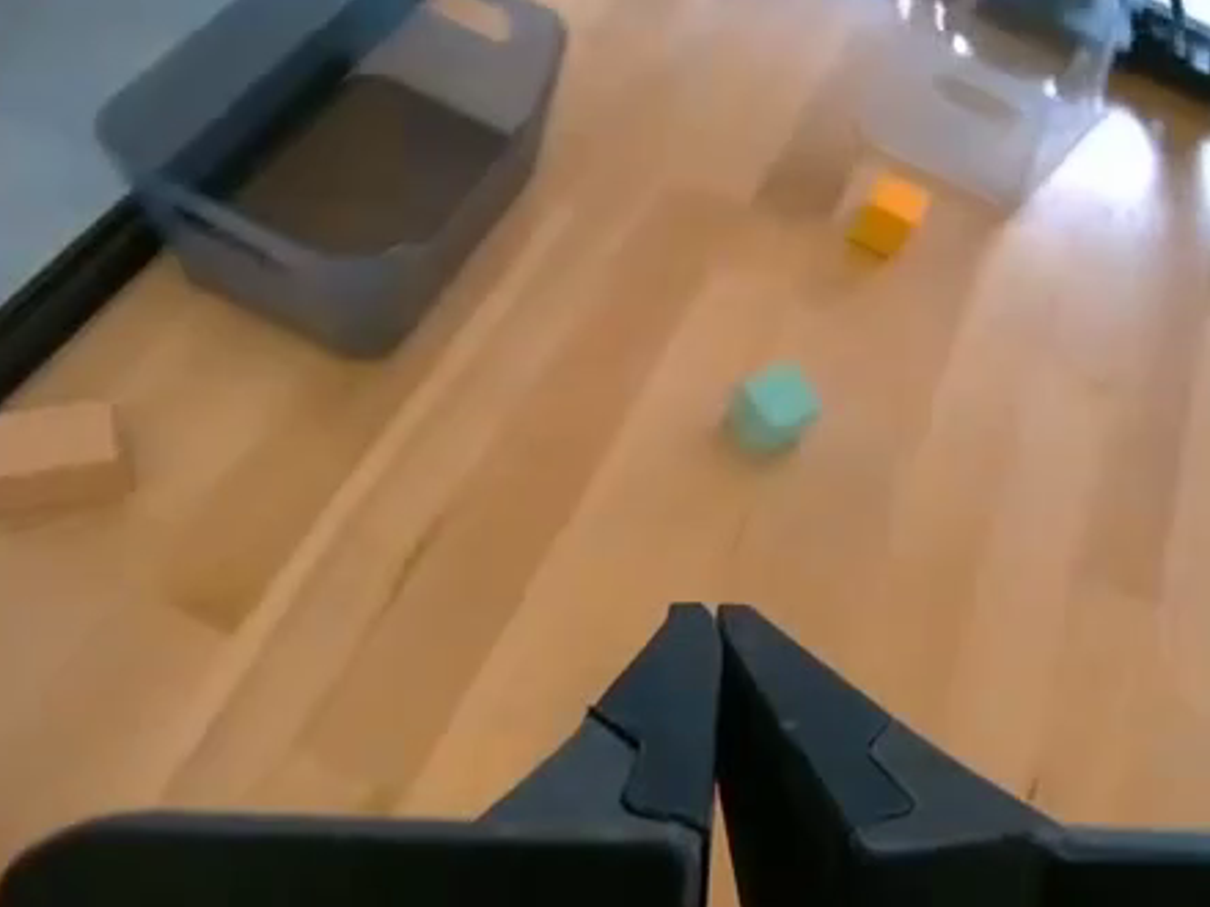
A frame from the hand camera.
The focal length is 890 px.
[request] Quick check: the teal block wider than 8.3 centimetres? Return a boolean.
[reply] False
